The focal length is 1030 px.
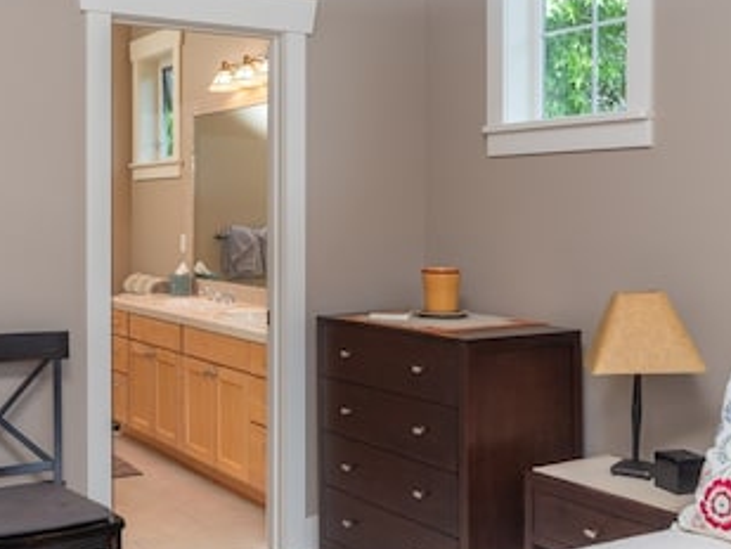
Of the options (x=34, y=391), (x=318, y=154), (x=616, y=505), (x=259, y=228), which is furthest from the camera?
(x=259, y=228)

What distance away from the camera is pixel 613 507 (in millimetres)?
2822

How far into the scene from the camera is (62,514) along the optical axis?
287 cm

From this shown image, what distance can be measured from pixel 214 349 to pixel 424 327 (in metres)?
1.52

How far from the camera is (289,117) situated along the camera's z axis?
3.87 m

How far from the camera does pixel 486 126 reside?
389cm

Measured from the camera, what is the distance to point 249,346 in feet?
14.3

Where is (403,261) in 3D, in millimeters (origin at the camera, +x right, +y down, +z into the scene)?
(147, -54, 4207)

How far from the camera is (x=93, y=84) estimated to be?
3.38 metres

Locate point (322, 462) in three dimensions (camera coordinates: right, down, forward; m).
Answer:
(-0.17, 0.71, 3.92)

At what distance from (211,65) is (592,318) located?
2963 millimetres

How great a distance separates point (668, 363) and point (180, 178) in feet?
12.0

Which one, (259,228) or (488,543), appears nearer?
(488,543)

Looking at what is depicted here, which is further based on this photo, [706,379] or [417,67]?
[417,67]

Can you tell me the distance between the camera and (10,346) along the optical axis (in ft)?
10.4

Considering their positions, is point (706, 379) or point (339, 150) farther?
point (339, 150)

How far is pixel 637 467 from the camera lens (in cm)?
304

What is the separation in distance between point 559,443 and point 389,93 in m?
1.53

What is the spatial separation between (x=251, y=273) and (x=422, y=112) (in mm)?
1578

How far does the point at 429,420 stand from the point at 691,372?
807 mm

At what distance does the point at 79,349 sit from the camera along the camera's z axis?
3.41m

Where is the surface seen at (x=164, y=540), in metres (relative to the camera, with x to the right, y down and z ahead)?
(-0.81, 1.07, 4.09)

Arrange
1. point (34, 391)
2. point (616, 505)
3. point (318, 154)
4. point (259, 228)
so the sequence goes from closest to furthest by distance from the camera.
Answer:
1. point (616, 505)
2. point (34, 391)
3. point (318, 154)
4. point (259, 228)
